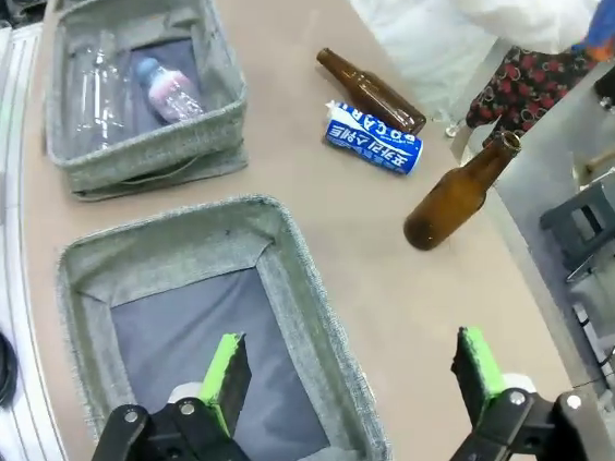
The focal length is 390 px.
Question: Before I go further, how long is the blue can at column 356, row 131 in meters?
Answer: 0.125 metres

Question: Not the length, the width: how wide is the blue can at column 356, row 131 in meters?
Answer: 0.054 metres

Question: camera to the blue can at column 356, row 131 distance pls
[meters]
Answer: 0.489 metres

